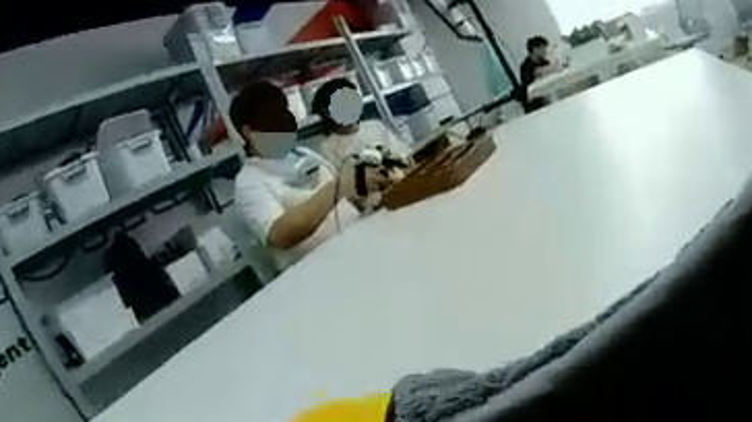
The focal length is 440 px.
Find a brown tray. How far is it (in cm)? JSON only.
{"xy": [459, 162], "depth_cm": 115.0}
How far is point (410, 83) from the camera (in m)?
4.484
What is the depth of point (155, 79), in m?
2.132
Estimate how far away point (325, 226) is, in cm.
144.3
